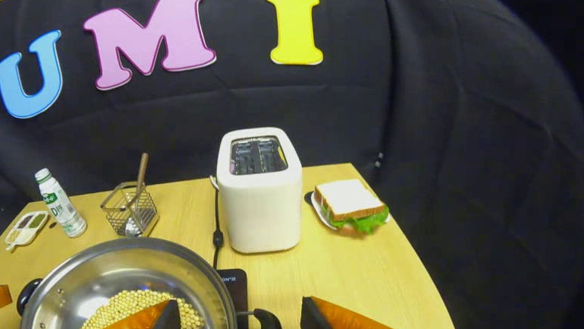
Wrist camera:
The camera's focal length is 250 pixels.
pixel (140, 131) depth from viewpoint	64.8 centimeters
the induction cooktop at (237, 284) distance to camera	28.1 centimeters
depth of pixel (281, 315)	27.6 centimeters
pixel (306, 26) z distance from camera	64.5 centimeters
